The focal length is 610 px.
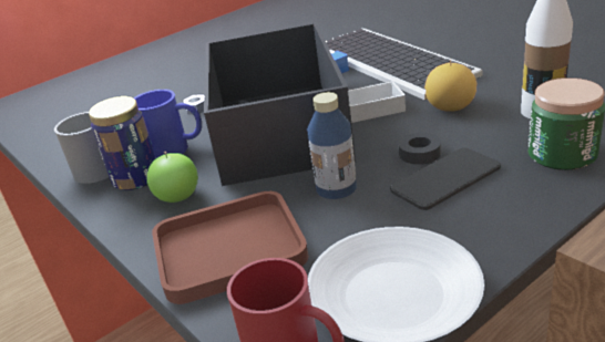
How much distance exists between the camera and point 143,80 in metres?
1.31

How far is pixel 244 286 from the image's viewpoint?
0.58m

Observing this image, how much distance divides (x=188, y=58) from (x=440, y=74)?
65.2 centimetres

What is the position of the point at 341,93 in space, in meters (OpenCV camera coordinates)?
(0.054, -0.106, 0.839)

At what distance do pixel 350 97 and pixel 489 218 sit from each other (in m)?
0.39

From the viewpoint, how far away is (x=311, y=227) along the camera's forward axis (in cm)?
77.3

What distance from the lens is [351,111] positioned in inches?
39.17

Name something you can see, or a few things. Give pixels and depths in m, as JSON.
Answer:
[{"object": "mug", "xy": [81, 148], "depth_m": 0.921}, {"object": "phone", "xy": [444, 178], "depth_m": 0.813}, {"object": "tray", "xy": [224, 244], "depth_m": 0.763}]

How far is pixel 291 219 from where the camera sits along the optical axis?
2.487 feet

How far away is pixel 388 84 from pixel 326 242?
40.5 centimetres

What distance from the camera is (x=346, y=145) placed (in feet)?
2.58

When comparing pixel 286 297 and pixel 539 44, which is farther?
pixel 539 44

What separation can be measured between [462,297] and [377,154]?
0.33 meters

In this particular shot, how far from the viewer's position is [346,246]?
699 mm

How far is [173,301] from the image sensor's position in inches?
26.85

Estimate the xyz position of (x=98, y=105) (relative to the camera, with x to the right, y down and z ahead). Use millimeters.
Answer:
(-302, -96, 890)
